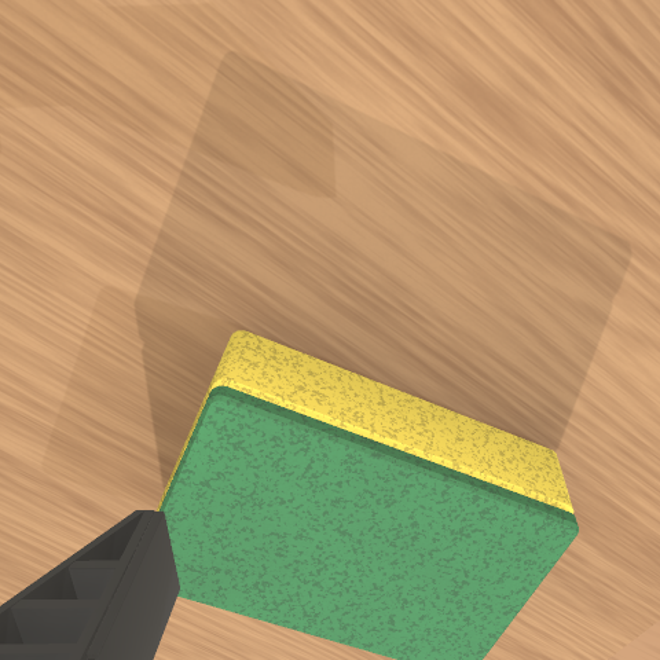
Which is closer, point (532, 194) or the sponge, to the gripper fingertips?
The sponge
Would you say point (520, 616) is left or right of the gripper?
Right
In gripper-forward terms, how far away is point (520, 616) from the tips? In inches, please.
~3.7 inches
Say whether I should move up or down, in my camera's view, to point at point (520, 616).
Down
